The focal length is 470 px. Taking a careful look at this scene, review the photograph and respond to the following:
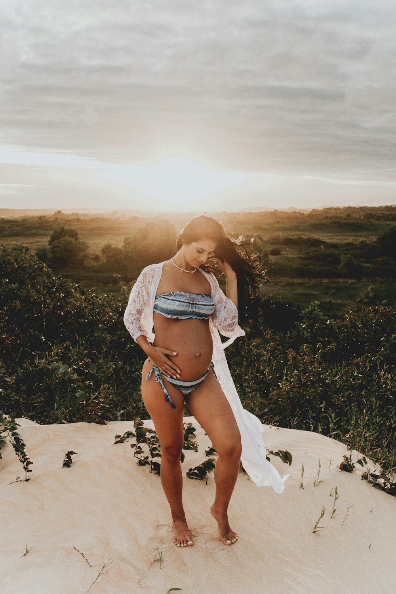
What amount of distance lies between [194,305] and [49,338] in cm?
535

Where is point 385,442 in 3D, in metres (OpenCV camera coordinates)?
(1.94, 1.50, 4.81)

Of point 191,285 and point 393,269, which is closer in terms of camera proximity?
point 191,285

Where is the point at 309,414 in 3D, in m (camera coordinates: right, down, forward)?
(1.28, 1.35, 5.36)

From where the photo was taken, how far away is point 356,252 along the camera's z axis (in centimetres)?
1388

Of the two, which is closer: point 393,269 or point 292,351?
point 292,351

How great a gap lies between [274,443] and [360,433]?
106cm

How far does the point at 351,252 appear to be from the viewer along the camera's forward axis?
45.3 feet

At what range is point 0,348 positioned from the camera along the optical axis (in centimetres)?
675

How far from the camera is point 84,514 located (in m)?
3.38

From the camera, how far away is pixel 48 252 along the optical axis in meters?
12.1

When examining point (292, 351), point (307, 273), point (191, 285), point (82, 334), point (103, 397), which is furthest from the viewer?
point (307, 273)

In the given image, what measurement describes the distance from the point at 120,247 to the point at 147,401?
372 inches

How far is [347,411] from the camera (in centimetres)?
545

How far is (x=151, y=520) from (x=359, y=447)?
2.36m

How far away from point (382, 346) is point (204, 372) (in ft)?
16.7

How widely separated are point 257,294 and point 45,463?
239 cm

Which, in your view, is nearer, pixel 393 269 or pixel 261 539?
pixel 261 539

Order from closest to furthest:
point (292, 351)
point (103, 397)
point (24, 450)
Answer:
1. point (24, 450)
2. point (103, 397)
3. point (292, 351)

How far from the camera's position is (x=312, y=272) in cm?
1279

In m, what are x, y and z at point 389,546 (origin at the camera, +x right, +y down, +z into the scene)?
(1.36, 1.78, 3.31)

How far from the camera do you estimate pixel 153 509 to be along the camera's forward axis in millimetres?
3457

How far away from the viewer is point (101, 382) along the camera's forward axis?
6.21 m
